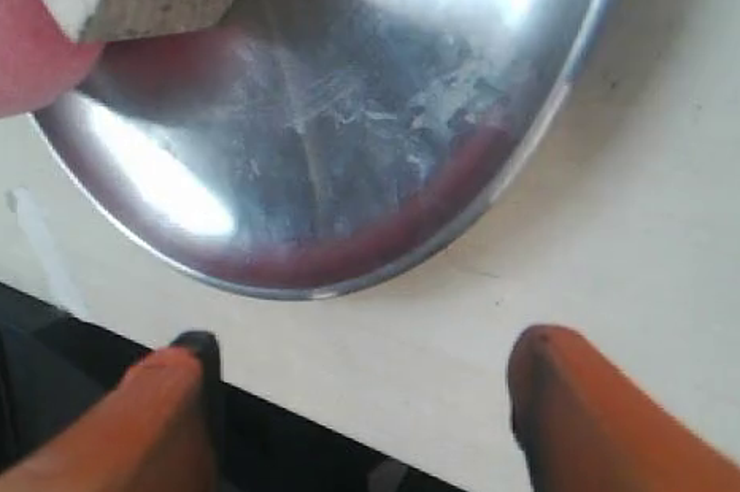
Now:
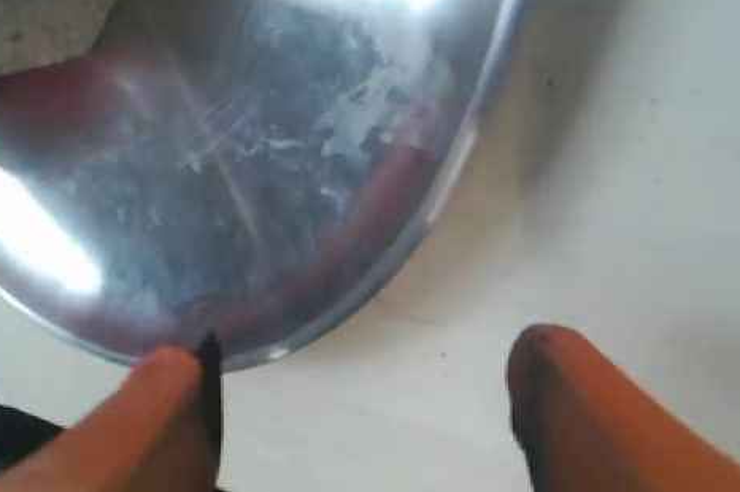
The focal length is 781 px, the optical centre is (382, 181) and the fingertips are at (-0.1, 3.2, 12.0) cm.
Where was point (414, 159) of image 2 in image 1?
[495, 137]
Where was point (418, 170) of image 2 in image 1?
[497, 146]
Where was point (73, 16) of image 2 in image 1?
out of view
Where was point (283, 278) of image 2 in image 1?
[367, 226]
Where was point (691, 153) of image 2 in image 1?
[723, 151]
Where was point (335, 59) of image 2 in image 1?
[433, 50]
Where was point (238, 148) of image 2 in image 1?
[338, 116]
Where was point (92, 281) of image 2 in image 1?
[194, 217]
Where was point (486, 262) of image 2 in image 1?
[544, 228]
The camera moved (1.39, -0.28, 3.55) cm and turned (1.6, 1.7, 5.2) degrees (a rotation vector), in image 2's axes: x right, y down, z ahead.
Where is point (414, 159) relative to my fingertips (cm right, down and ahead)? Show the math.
Same point in image 1: (495, 137)
Lens distortion: small
Corrected for the turn = (495, 137) rotated by (-1.6, -1.7, -5.2) degrees = (468, 150)
Disparity in x = 468 - 414 = 54 px
Pixels from centre = 468 - 382 = 86 px
Depth = (focal length × move right - pixels from centre × move ahead) / disparity = (781 × 1.39 - 86 × 3.55) / 54 = (1085.59 - 305.3) / 54 = 780.29 / 54 = 14.4 cm
Right of the camera = (x - centre x) × depth / focal length = (414 - 382) × 14.4 / 781 = 0.6 cm
Down from the camera = (y - centre y) × depth / focal length = (159 - 181) × 14.4 / 781 = -0.4 cm
Offset = (right, down, depth) - fingertips = (0.6, -0.4, 14.4) - (-0.1, 3.2, 12.0) = (0.7, -3.6, 2.4) cm
If I closed now, would that point be between the fingertips? no
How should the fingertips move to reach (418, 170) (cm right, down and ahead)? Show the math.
Same point in image 1: (497, 146)
Lens distortion: small
Corrected for the turn = (497, 146) rotated by (-1.6, -1.7, -5.2) degrees = (471, 159)
Disparity in x = 471 - 418 = 53 px
Pixels from centre = 471 - 382 = 89 px
Depth = (focal length × move right - pixels from centre × move ahead) / disparity = (781 × 1.39 - 89 × 3.55) / 53 = (1085.59 - 315.95) / 53 = 769.64 / 53 = 14.5 cm
Right of the camera = (x - centre x) × depth / focal length = (418 - 382) × 14.5 / 781 = 0.7 cm
Down from the camera = (y - centre y) × depth / focal length = (170 - 181) × 14.5 / 781 = -0.2 cm
Offset = (right, down, depth) - fingertips = (0.7, -0.2, 14.5) - (-0.1, 3.2, 12.0) = (0.8, -3.4, 2.5) cm
If I closed now, would that point be between the fingertips? no
